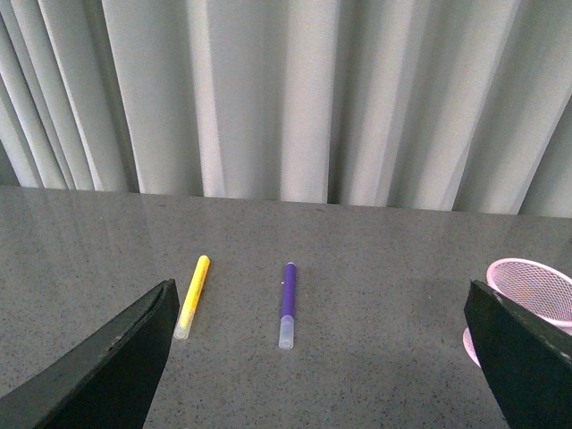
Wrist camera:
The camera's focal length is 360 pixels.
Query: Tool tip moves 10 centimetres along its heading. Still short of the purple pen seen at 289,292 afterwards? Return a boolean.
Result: True
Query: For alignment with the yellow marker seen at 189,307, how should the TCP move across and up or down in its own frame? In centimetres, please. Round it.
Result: Left: 12 centimetres and down: 23 centimetres.
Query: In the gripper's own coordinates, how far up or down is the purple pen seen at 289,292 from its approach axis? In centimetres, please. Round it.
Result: Down: 23 centimetres.
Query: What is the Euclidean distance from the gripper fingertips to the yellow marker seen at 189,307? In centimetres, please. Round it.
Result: 35 centimetres.
